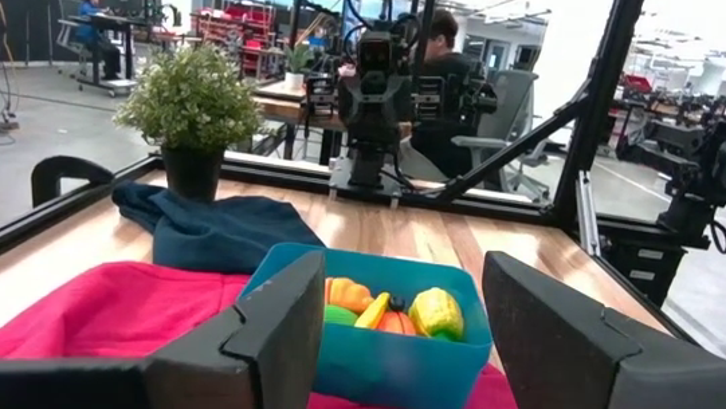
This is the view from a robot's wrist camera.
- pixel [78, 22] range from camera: 462.4 cm
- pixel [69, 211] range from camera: 54.7 cm
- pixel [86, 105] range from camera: 478.6 cm
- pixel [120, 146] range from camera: 362.6 cm
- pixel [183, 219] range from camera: 52.1 cm
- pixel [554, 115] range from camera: 72.6 cm
